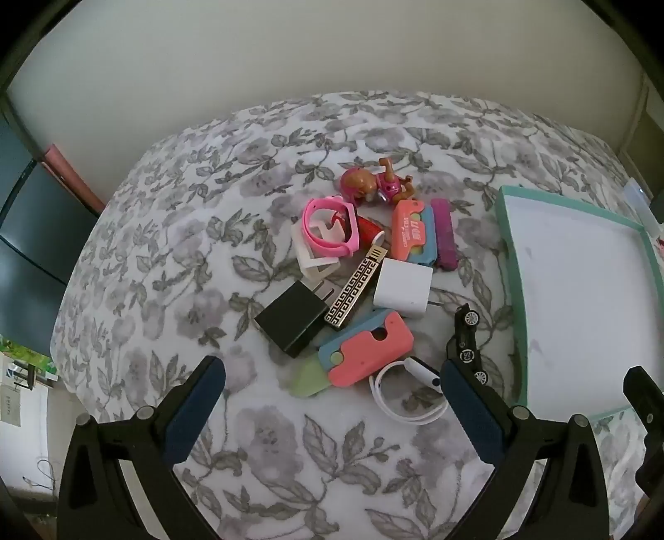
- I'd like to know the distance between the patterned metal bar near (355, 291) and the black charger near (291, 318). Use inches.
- 2.2 inches
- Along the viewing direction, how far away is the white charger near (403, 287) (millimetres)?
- 191 millimetres
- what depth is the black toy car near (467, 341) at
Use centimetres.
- 15.9 centimetres
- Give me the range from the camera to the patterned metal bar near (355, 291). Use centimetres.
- 20.4 centimetres
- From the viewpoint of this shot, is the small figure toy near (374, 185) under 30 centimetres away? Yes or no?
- Yes
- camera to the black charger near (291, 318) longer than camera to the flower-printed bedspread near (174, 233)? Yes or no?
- No
